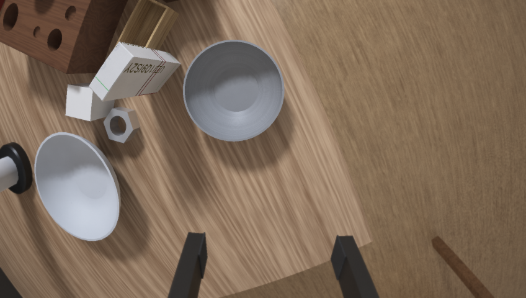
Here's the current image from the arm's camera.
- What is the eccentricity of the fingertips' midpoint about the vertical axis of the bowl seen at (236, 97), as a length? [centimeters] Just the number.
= 8
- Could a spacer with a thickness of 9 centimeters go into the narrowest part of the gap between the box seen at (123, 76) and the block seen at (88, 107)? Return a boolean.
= false
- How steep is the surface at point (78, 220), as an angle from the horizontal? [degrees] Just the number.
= 55
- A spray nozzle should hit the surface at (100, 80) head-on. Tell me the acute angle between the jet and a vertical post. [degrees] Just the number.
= 0
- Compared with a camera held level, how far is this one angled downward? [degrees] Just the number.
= 75
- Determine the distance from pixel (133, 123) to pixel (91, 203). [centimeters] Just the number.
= 15
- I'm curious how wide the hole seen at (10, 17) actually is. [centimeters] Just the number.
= 4
